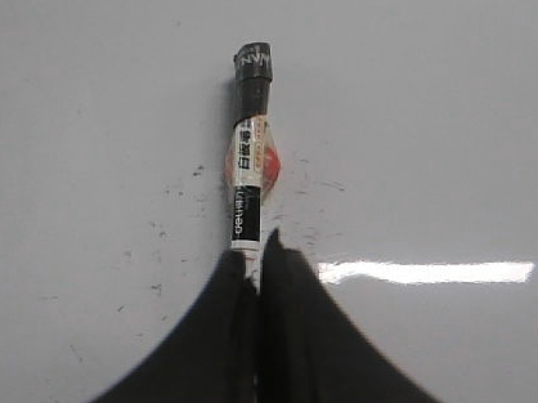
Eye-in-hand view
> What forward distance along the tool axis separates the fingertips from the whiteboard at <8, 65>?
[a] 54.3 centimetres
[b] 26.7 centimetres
b
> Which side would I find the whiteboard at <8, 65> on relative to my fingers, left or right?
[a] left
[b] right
a
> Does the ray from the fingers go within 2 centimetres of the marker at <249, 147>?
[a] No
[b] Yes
a
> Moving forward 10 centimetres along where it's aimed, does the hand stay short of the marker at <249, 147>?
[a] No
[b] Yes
b
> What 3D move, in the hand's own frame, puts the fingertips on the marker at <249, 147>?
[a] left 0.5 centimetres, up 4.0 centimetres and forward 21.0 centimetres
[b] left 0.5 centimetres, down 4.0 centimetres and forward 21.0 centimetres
b
